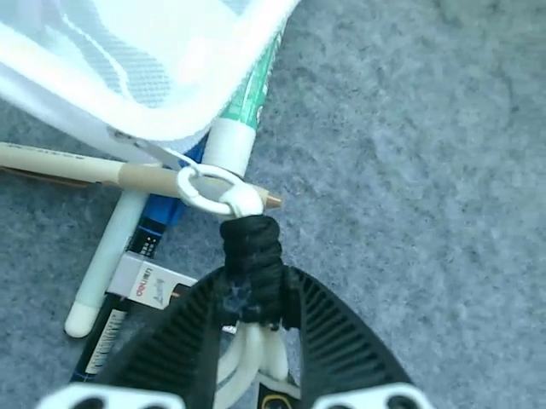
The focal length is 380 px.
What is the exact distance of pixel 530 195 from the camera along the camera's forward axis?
0.19 metres

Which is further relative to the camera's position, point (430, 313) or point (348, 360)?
point (430, 313)

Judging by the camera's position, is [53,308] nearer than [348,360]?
No

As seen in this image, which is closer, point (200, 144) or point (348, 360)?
point (348, 360)

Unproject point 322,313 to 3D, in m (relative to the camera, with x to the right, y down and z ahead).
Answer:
(0.010, 0.029, 0.102)

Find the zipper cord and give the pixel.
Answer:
(250,246)

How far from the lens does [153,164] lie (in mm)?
164

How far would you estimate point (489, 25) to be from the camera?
0.644ft

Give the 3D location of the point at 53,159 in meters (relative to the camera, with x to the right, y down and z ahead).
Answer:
(-0.099, -0.020, 0.167)

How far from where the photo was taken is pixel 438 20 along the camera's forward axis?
0.639 feet

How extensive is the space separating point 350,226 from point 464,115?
80mm

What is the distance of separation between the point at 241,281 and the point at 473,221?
12.6cm

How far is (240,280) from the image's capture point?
4.47 inches

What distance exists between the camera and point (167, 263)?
17.5 cm

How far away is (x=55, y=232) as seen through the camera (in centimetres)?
17.4

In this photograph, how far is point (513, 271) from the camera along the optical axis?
0.18m

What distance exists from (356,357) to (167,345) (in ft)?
0.14

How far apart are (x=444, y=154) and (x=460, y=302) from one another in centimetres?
7.1
